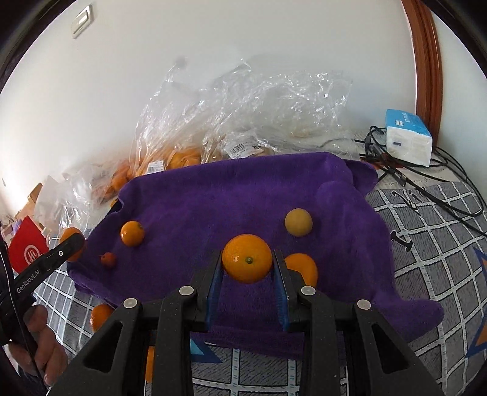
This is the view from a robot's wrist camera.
Q: open gripper how much for the smooth orange at (246,256)? [centimetres] Number only.
A: 3
Q: How far does the camera sit from the blue-white box? [centimetres] Number only.
A: 22
Q: Does the tan round fruit at (298,221) have a width larger than 5cm? (yes/no)
A: No
